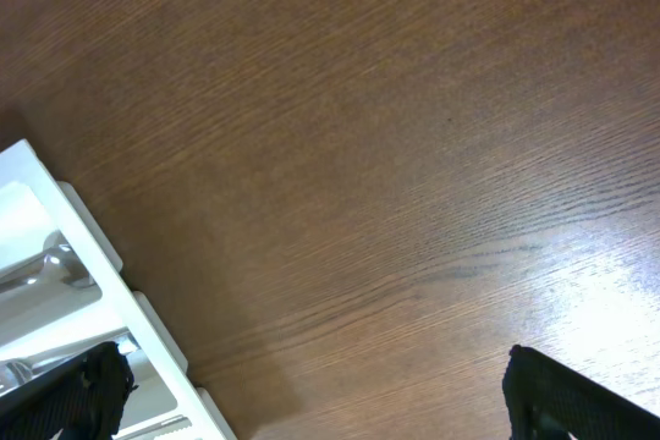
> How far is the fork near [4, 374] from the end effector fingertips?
About 432 millimetres.
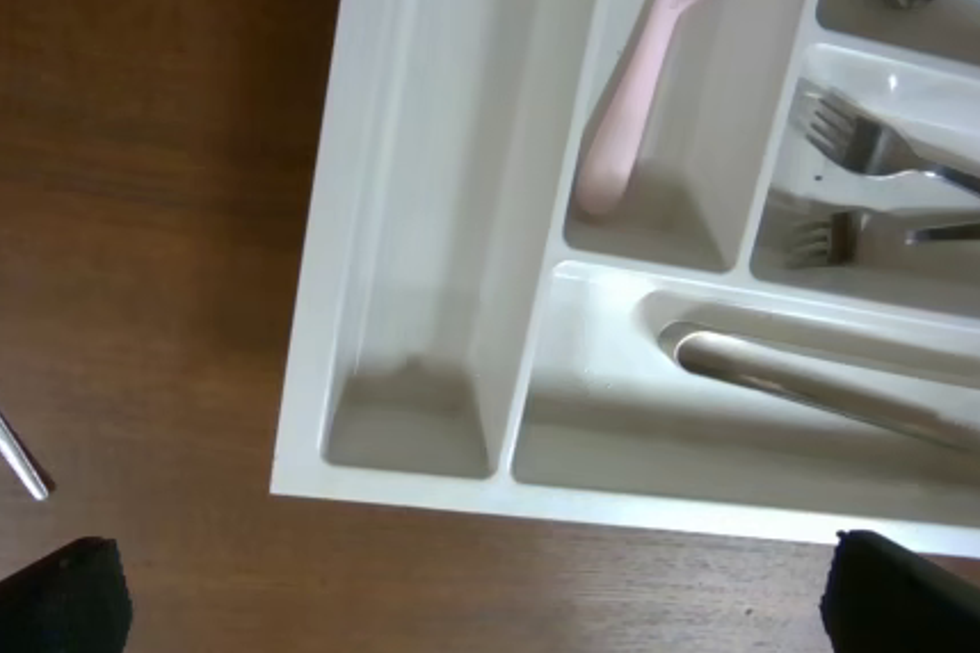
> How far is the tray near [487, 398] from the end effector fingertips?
About 235 millimetres.
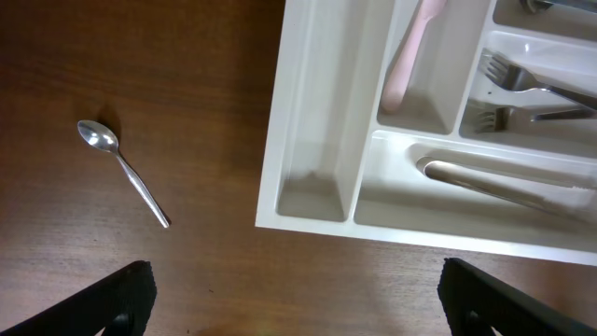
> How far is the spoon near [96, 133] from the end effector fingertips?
About 294 millimetres.
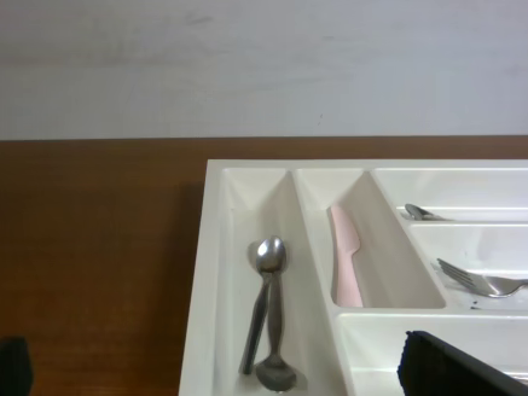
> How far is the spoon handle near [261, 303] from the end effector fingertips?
About 235 millimetres.
